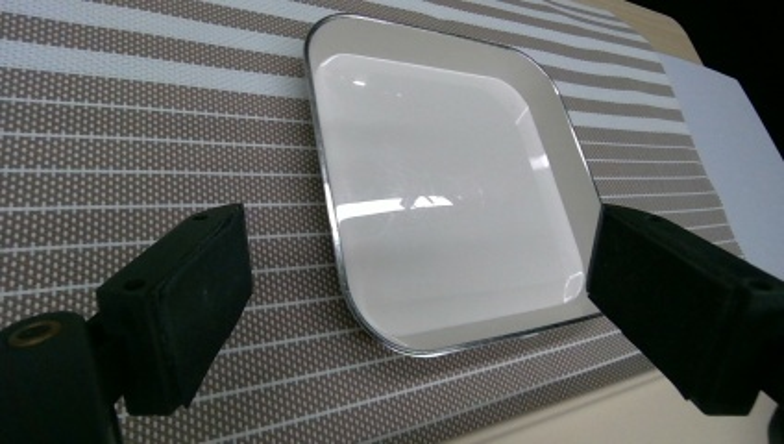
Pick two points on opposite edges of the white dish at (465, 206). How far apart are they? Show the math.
Physical span ≈ 15.1 cm
Opposite edges: (435, 34), (486, 339)
Span in pixels = sqrt((486 - 435)^2 + (339 - 34)^2) = 309 px
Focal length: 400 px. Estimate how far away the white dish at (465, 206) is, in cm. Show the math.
Depth = focal length * physical span / span in pixels = 400 * 15.1 / 309 = 19.5 cm
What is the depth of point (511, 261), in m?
0.19
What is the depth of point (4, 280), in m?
0.11
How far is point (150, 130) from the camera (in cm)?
14.3
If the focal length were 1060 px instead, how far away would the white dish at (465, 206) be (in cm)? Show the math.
Depth = focal length * physical span / span in pixels = 1060 * 15.1 / 309 = 51.8 cm
